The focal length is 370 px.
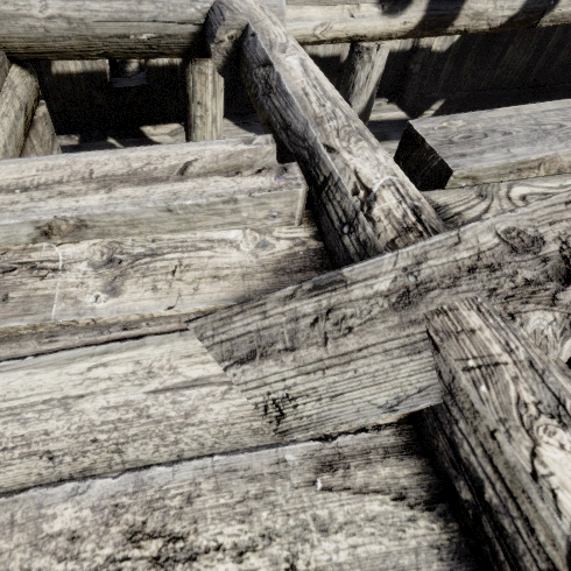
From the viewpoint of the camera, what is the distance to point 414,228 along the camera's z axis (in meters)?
1.14

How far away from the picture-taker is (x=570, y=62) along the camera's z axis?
903 cm

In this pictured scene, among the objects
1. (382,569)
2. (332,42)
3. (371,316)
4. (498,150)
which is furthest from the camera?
(332,42)

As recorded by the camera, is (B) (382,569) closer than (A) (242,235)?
Yes

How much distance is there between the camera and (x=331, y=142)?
1462 mm

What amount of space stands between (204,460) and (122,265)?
0.68 m

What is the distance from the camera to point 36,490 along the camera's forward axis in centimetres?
80

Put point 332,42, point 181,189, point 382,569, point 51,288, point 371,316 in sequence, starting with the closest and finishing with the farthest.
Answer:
point 382,569
point 371,316
point 51,288
point 181,189
point 332,42

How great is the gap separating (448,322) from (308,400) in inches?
15.6

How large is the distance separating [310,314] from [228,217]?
0.49m

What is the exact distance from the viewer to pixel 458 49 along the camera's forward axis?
7.99 m

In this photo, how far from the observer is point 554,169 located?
5.21ft

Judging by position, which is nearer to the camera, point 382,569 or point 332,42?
point 382,569

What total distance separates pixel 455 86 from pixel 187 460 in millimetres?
10170

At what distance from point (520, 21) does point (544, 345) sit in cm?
630

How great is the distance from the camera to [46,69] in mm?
6073

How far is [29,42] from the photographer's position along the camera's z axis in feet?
8.24

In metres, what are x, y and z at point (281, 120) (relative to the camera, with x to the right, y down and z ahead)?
(-0.03, -0.80, 1.75)

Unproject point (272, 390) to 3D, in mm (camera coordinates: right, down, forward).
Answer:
(-40, 274, 1001)

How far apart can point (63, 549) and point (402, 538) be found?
2.27 ft

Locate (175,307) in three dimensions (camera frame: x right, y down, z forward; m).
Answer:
(-0.35, 0.06, 1.14)

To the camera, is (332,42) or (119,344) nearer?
(119,344)

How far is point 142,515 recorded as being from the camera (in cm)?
80
